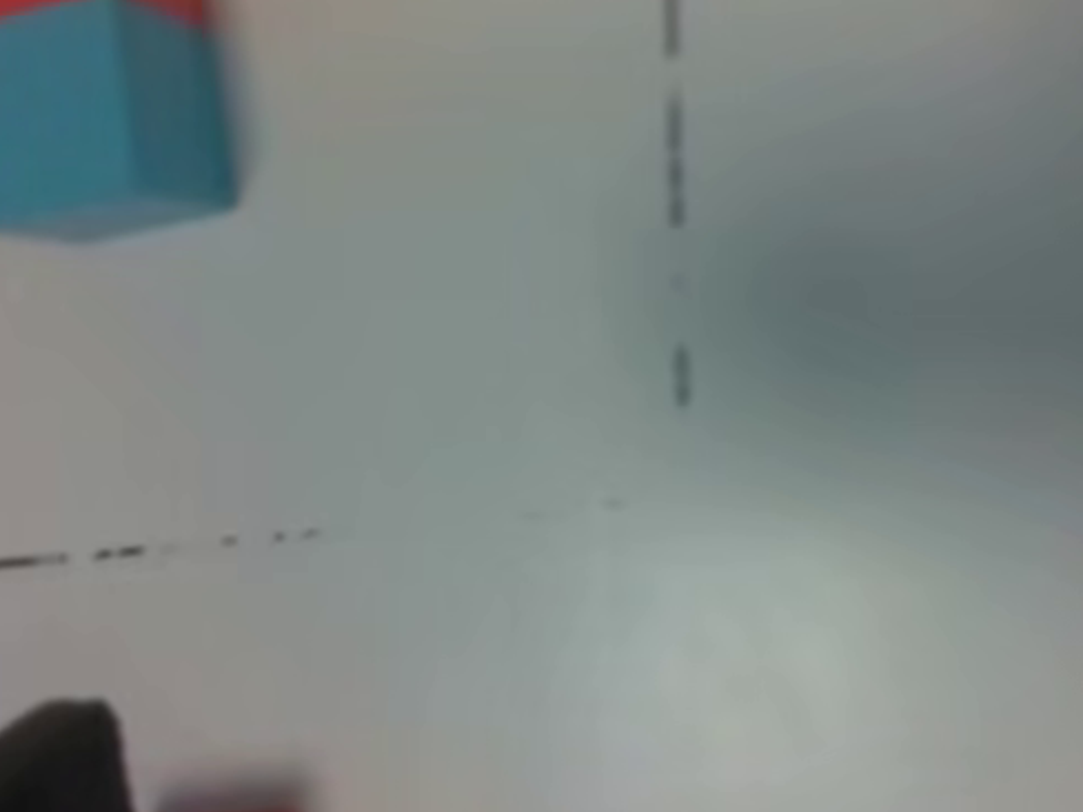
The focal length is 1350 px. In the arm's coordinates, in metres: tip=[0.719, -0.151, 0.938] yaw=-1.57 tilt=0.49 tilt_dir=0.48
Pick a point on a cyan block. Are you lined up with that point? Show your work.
Cyan block: at (87, 100)
Where the gripper would land: (815, 570)
Error right in the picture ≈ -0.150 m
Error up in the picture ≈ 0.100 m
Picture right, in the arm's axes = (cos(yaw), sin(yaw)) = (cos(-1.57), sin(-1.57)) = (0.001, -1.000)
Picture up, in the arm's axes = (-sin(yaw), cos(yaw)) = (1.000, 0.001)
Move = error right * picture right + error up * picture up = -0.150 * (0.001, -1.000) + 0.100 * (1.000, 0.001) = (0.100, 0.150) m
New position = tip + move = (0.719, -0.151) + (0.100, 0.150) = (0.819, -0.001) m
Distance to move = sqrt(0.100^2 + 0.150^2) = 0.180 m
Lined up (within 0.02 m)? 0.180 >= 0.02, so no
